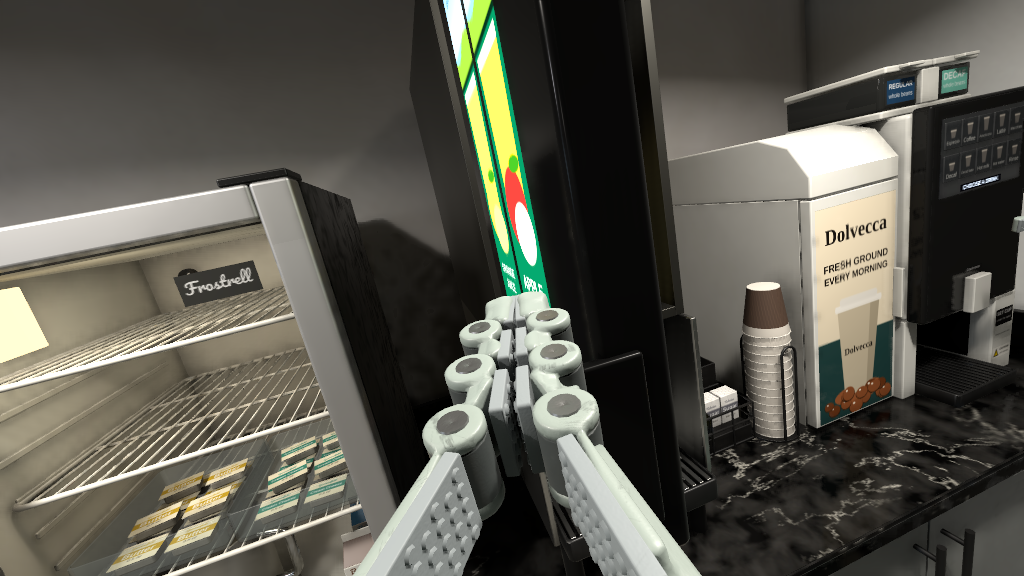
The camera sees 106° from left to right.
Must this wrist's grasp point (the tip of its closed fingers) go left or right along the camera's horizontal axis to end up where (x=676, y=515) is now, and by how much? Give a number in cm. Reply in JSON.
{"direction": "right", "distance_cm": 8.8}

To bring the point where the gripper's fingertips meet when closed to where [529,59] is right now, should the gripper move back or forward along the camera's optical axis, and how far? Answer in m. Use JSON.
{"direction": "forward", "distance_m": 0.030}

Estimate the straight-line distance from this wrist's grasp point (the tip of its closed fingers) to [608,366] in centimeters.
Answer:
6.0

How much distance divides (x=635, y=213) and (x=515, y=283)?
0.576 feet

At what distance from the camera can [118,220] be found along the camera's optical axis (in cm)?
34.3

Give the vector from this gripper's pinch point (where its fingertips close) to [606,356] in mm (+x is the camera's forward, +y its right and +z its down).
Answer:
(41, 43, 14)

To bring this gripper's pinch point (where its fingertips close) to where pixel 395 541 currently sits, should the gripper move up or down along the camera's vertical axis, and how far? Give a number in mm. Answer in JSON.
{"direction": "down", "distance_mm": 24}

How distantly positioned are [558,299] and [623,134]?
3.78 inches

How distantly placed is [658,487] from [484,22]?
0.280 metres

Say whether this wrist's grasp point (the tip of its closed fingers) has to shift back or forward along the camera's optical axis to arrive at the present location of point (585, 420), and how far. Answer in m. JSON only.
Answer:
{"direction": "back", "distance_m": 0.066}

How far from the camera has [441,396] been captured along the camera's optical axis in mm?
1040

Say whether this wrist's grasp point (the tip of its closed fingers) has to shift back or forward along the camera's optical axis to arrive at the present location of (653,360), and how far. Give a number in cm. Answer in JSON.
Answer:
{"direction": "forward", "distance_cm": 4.7}

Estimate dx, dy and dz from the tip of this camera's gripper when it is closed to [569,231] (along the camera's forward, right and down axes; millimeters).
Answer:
(34, 24, -45)

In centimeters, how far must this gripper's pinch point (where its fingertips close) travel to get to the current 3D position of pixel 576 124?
9.3

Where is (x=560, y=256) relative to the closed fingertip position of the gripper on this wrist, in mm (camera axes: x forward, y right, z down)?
(57, 22, -35)

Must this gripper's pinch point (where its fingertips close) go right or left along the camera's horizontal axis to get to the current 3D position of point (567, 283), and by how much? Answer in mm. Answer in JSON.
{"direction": "right", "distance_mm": 26}

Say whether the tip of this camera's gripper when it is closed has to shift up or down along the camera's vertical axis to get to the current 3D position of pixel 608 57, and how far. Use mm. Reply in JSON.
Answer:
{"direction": "up", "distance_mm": 115}

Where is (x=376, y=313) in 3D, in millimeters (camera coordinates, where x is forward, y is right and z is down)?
(751, -260, 49)

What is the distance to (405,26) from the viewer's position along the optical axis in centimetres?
87.0

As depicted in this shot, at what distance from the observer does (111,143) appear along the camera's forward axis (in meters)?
0.768
